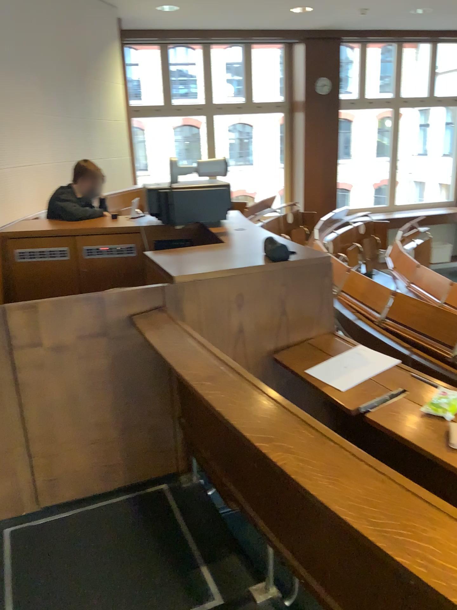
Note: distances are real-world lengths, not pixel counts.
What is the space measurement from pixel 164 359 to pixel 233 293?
24.8 inches

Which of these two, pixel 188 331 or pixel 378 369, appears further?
pixel 378 369

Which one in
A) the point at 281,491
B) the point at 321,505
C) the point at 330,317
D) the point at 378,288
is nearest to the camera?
the point at 321,505

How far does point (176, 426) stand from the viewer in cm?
215

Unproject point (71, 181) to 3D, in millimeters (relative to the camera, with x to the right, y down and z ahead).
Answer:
(-1187, -890, 3855)

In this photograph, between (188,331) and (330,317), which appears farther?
(330,317)

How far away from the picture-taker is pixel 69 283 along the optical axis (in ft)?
10.9

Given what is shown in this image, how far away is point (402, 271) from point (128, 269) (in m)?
2.38

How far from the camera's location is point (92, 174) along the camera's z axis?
3871 millimetres

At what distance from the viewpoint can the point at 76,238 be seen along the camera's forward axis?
3.28m

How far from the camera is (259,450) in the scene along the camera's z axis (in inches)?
41.6

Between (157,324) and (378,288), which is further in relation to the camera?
(378,288)

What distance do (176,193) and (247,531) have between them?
194cm

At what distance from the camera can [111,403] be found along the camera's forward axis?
2.01m

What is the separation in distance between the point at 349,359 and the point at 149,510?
3.22 ft

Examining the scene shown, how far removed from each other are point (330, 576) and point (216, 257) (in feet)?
4.58

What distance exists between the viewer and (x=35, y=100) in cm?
405

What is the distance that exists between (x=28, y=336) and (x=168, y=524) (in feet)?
2.86

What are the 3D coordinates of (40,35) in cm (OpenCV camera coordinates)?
(-149, -210, 405)

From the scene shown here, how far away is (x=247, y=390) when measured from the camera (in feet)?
4.14

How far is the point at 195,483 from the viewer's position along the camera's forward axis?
2145 mm

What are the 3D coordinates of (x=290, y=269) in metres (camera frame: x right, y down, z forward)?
(0.27, -0.12, 2.14)

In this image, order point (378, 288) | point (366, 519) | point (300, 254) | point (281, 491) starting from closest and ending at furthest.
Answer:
1. point (366, 519)
2. point (281, 491)
3. point (300, 254)
4. point (378, 288)
